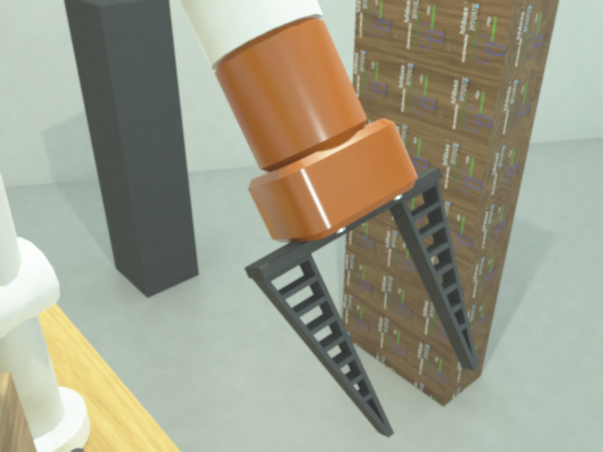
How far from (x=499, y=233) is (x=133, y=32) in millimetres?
1212

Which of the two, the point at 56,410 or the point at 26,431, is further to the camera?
the point at 56,410

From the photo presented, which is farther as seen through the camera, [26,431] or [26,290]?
[26,290]

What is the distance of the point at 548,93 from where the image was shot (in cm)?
337.2

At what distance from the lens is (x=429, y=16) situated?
1351mm

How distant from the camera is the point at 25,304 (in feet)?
1.741

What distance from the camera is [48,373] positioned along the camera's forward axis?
1.939ft

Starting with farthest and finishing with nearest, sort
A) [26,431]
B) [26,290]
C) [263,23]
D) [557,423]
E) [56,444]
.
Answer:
[557,423]
[56,444]
[26,290]
[26,431]
[263,23]

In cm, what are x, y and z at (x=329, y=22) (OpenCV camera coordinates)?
(13.5, -99.9, 293.5)

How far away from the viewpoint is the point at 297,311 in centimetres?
27.0

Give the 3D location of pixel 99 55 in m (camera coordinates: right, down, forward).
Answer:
(-0.616, -0.519, 1.815)

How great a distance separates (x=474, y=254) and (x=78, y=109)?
216.5 centimetres

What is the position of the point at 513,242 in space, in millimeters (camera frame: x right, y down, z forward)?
(916, 70, 2575)

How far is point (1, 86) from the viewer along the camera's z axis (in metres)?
2.788

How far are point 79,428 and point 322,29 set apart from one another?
52.5 centimetres

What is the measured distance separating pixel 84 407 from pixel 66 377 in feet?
0.321

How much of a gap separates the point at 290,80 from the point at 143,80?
5.735ft

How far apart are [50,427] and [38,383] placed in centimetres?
6.1

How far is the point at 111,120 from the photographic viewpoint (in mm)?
1910

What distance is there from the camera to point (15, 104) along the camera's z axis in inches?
111.82

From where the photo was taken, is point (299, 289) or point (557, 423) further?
point (557, 423)

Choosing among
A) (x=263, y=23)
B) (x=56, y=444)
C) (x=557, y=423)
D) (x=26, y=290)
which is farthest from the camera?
(x=557, y=423)

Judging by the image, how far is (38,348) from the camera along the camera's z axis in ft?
1.870
